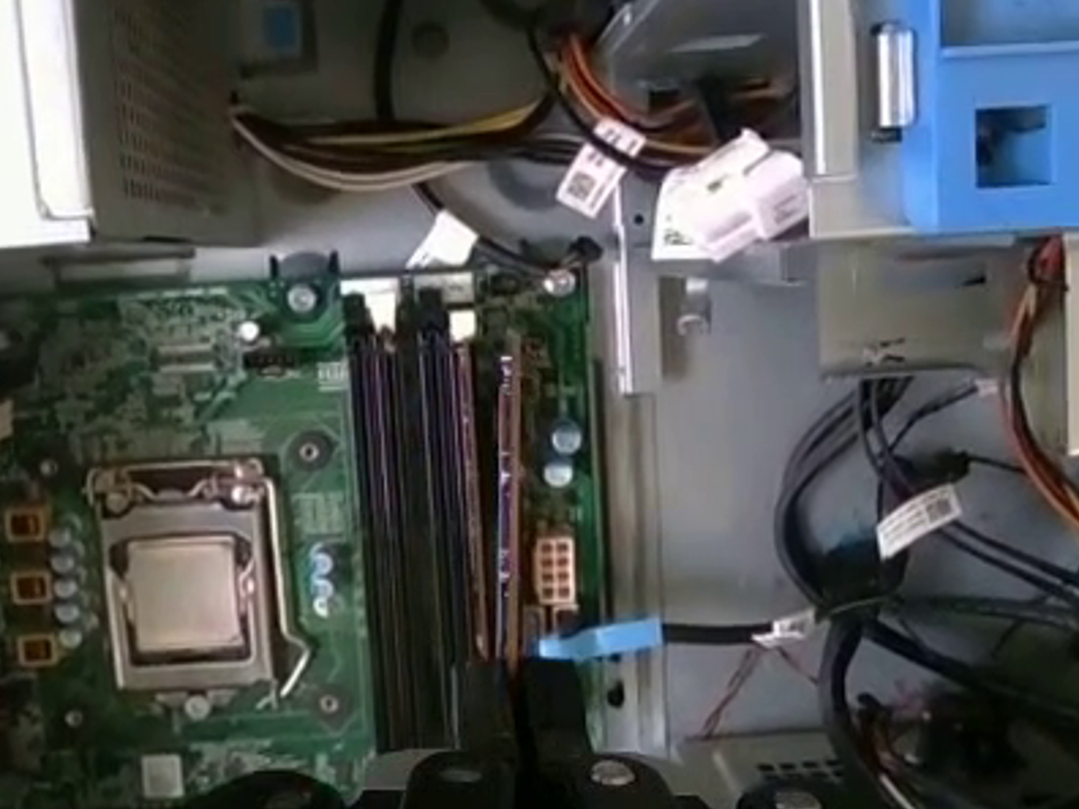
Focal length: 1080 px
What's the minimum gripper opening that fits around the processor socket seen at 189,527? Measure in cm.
approximately 5.0 centimeters
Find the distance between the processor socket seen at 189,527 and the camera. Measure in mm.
approximately 304 millimeters
